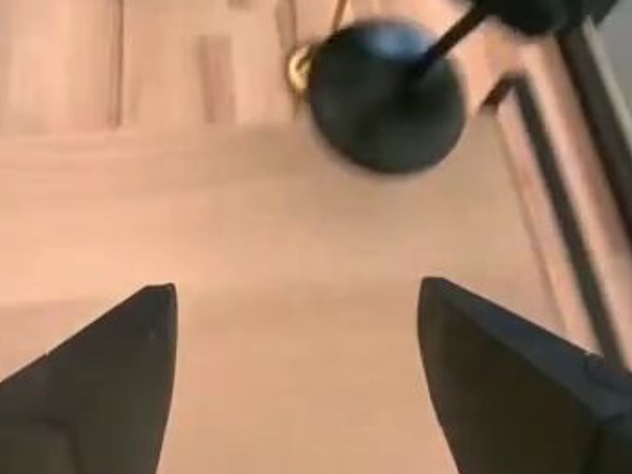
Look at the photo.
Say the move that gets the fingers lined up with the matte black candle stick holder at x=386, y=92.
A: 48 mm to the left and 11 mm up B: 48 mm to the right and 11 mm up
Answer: B
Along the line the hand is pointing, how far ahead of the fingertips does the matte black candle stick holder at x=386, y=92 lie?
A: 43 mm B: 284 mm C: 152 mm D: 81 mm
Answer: C
